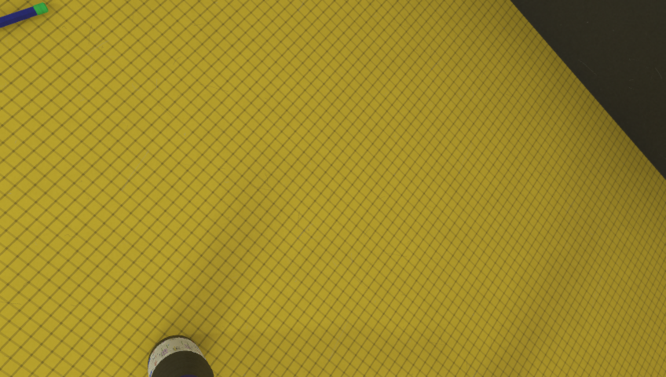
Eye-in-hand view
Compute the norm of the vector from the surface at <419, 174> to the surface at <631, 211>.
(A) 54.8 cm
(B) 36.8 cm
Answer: B
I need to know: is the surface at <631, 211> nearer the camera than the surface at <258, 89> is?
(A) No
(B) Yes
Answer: A
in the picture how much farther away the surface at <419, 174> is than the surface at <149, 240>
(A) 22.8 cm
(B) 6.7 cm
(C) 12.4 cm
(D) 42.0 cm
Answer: C
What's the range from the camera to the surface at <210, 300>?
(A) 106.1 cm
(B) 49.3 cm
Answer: B
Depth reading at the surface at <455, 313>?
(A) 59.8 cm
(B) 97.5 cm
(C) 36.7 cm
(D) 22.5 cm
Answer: A
